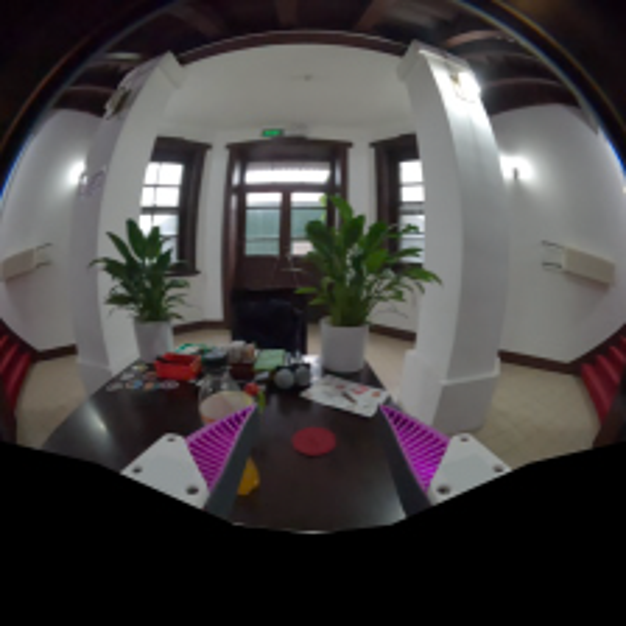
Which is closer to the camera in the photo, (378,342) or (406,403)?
(406,403)

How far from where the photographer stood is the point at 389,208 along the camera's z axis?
10.694ft

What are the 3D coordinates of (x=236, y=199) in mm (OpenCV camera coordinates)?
(-1213, -1731, 3364)

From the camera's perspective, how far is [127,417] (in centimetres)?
42.4

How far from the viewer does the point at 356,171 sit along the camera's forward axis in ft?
10.43

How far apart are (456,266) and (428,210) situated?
468 mm

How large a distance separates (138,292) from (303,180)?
3506mm

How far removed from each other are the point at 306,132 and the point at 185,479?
405.4cm

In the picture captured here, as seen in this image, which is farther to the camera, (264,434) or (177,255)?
(177,255)

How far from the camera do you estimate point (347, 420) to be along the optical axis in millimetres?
533

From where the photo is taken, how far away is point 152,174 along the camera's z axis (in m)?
2.53

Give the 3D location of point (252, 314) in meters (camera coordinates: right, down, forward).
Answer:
(-0.313, 0.014, 1.216)

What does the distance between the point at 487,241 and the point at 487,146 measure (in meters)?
0.65

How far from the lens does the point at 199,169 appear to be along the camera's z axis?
2891 millimetres

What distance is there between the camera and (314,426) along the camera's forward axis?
512mm

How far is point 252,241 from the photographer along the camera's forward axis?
367.9 centimetres

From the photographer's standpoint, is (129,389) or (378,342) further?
(378,342)

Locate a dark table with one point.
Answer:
(113, 420)
